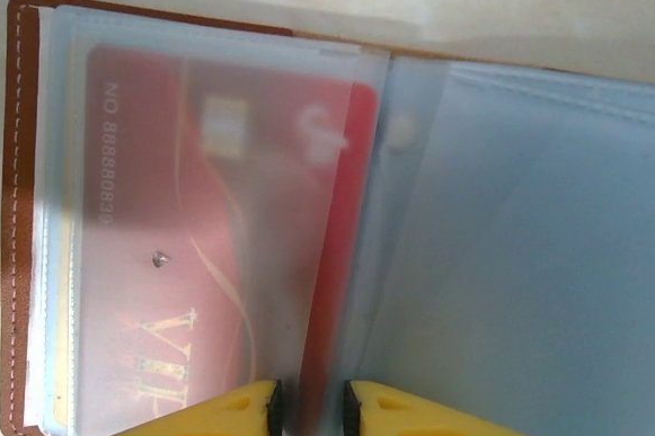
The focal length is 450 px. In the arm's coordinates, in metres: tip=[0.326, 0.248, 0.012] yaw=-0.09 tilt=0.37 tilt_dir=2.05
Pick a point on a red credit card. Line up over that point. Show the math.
Red credit card: at (201, 219)
Going straight down, the gripper lands at: (316, 402)
Offset right in the picture ≈ -0.021 m
Offset up in the picture ≈ 0.039 m
Picture right, in the arm's axes = (cos(yaw), sin(yaw)) = (cos(-0.09), sin(-0.09)) = (0.996, -0.090)
Picture up, in the arm's axes = (-sin(yaw), cos(yaw)) = (0.090, 0.996)
Move = offset right × picture right + offset up × picture up = -0.021 × (0.996, -0.090) + 0.039 × (0.090, 0.996) = (-0.017, 0.041) m
New position = tip + move = (0.326, 0.248) + (-0.017, 0.041) = (0.309, 0.289) m
Distance to move = √((-0.017)² + 0.041²) = 0.044 m
Lined up before moving (within 0.02 m)? 0.044 ≥ 0.02, so no
